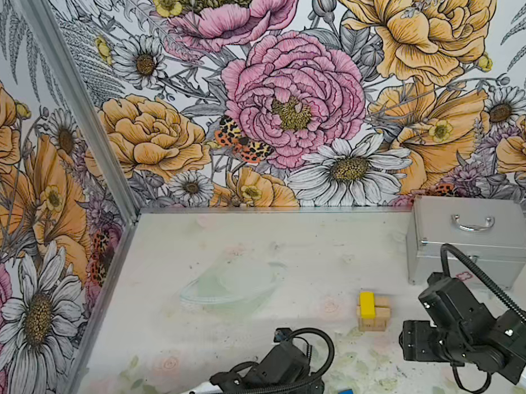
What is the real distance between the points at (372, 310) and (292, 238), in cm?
35.4
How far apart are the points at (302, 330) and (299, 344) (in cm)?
19.4
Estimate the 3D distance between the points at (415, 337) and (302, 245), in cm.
52.5
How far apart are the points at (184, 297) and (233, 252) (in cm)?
17.4
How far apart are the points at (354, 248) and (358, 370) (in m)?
0.36
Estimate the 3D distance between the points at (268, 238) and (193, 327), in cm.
32.3
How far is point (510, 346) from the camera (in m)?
0.52
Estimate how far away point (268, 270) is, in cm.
110.7
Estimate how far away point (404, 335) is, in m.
0.72
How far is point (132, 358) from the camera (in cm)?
94.5
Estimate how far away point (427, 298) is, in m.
0.61
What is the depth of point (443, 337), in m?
0.65
